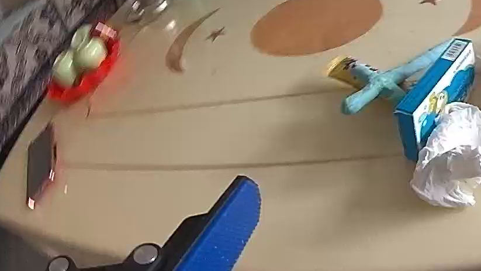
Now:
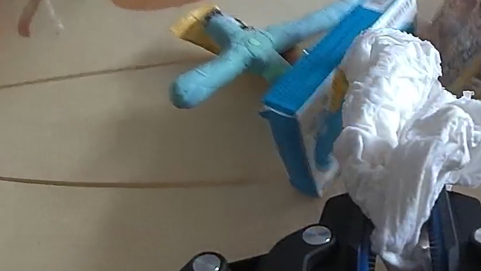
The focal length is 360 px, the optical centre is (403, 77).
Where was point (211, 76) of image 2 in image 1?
[361, 97]
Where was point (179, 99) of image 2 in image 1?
[346, 110]
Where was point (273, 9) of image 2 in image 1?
[384, 55]
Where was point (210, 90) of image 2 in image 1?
[362, 104]
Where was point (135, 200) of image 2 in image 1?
[306, 171]
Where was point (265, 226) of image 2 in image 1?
[389, 178]
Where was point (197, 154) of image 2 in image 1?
[346, 144]
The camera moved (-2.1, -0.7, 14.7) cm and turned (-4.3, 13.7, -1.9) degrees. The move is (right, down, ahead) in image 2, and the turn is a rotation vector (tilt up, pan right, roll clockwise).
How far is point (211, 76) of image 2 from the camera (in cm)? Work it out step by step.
In image 1: (361, 97)
Lens distortion: too large to triangulate
Depth by eye ≈ 15.0 cm
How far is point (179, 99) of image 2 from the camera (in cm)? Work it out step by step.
In image 1: (346, 110)
Lens distortion: too large to triangulate
Depth by eye ≈ 13.7 cm
